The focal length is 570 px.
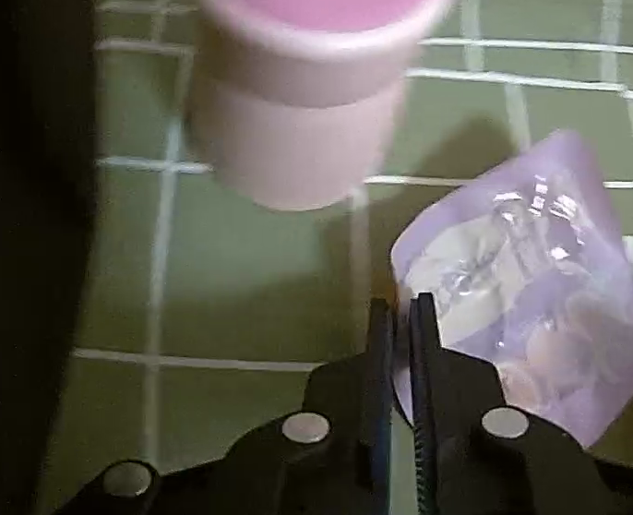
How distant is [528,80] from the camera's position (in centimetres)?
16.7

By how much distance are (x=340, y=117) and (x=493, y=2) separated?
0.299 feet

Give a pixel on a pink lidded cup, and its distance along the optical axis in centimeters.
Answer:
[307,44], 9.2 centimeters

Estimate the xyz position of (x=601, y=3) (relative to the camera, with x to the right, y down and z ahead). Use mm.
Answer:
(95, -85, 159)

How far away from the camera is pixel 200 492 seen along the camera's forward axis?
7.5cm

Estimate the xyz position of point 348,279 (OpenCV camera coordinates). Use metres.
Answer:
(0.008, 0.006, 0.148)

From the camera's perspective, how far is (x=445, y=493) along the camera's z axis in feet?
0.23

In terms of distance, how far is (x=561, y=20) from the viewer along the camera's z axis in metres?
0.16

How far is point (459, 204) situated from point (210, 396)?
7.7cm

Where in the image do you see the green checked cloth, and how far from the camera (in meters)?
(253, 312), 0.144 meters

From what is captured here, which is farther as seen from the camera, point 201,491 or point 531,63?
point 531,63

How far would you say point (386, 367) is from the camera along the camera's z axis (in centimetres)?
10.0

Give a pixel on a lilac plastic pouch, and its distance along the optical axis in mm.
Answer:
(530,302), 135 mm

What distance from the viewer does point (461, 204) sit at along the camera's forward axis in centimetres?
13.4

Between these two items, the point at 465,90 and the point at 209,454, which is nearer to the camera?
the point at 209,454

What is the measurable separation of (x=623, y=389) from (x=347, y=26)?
4.44 inches

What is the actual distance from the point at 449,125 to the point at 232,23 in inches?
3.51

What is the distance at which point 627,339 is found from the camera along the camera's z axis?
13.2 cm

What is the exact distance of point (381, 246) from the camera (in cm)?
15.2
